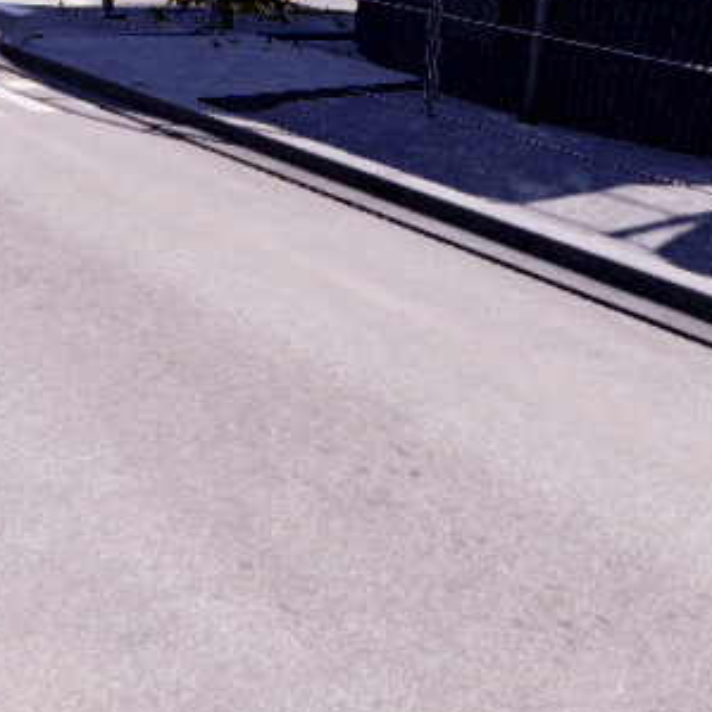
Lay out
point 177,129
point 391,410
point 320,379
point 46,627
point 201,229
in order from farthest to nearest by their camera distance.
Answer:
point 177,129 > point 201,229 > point 320,379 > point 391,410 > point 46,627

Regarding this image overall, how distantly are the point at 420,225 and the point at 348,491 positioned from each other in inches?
168

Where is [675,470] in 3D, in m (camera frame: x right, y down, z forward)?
(1.97, 0.71, 4.38)

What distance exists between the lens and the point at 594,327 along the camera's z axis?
609 centimetres

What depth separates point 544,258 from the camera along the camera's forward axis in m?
7.21

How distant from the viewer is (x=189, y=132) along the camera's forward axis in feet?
34.4

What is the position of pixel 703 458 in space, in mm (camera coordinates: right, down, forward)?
(2215, 654, 4494)

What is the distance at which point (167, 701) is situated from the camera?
310 centimetres

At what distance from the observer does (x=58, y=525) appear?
4.01 metres

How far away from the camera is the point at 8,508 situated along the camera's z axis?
4.12 meters

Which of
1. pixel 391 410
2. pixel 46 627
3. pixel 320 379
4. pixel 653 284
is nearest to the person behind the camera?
pixel 46 627

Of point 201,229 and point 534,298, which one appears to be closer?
point 534,298

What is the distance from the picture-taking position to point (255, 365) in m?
5.40

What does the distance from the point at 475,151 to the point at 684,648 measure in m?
8.74

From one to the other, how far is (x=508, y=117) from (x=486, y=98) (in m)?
0.81

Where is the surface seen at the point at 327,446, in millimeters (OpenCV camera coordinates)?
(-128, 542, 4583)

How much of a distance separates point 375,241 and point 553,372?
9.11 ft

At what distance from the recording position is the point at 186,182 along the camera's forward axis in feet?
29.1

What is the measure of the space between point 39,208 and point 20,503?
176 inches

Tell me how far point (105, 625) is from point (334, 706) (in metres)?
1.06

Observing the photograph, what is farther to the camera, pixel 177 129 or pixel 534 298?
pixel 177 129

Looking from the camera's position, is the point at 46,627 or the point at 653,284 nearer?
the point at 46,627

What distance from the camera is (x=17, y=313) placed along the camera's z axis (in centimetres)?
598
